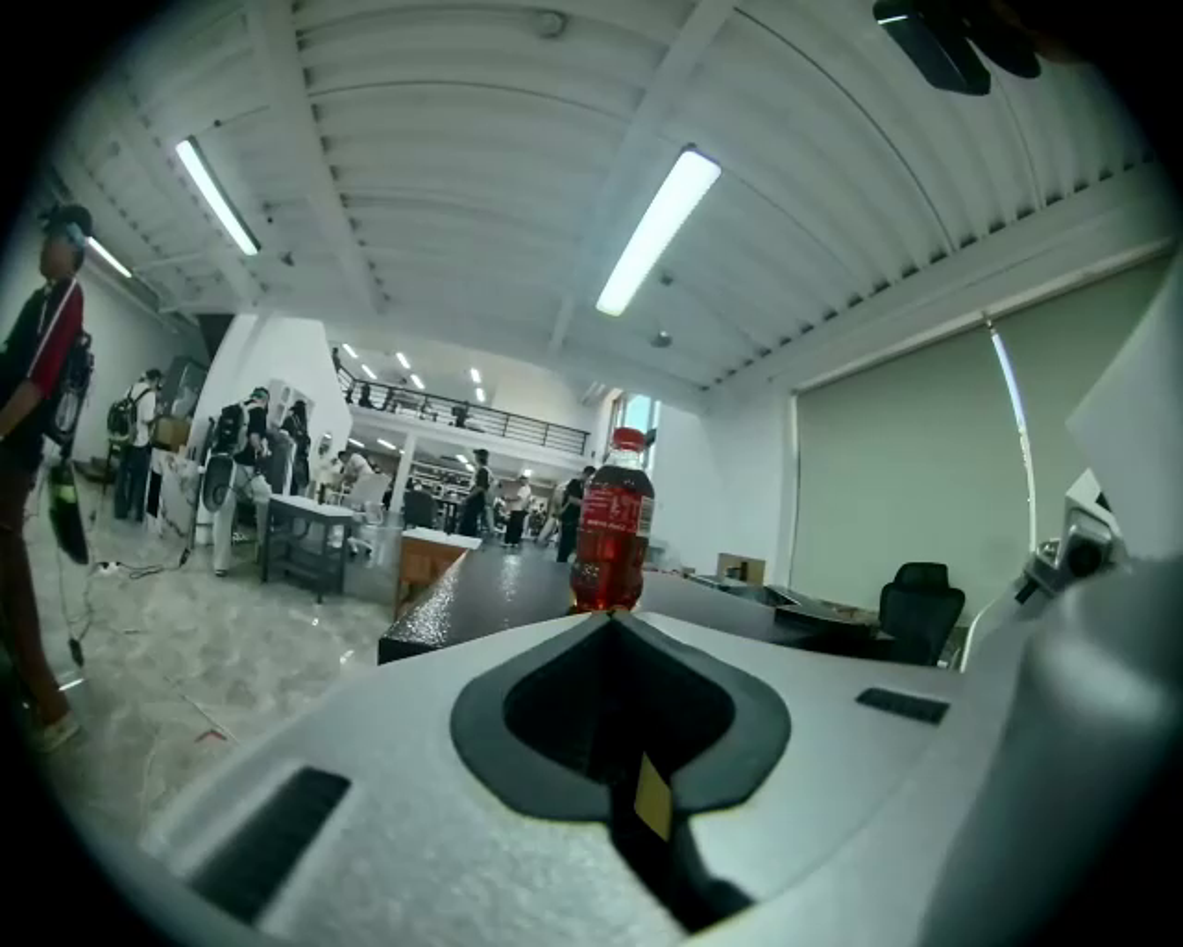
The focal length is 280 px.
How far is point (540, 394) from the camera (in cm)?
509.8
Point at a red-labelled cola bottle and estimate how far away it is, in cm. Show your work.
Position in the image: (610, 526)
Opposite edges: (581, 515), (650, 525)
Span in the image = √((650 − 581)² + (525 − 515)²) = 70 px
Real span ≈ 5.7 cm
Distance from the camera = focal length × real span ÷ span in the image = 280 × 5.7 ÷ 70 = 22.8 cm
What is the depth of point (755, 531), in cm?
227.9
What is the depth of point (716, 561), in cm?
262.2
